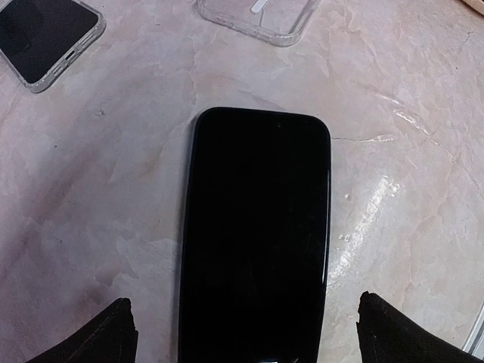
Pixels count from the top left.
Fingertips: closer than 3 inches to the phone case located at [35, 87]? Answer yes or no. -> No
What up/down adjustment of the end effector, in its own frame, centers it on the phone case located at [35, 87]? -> Up by 3.4 inches
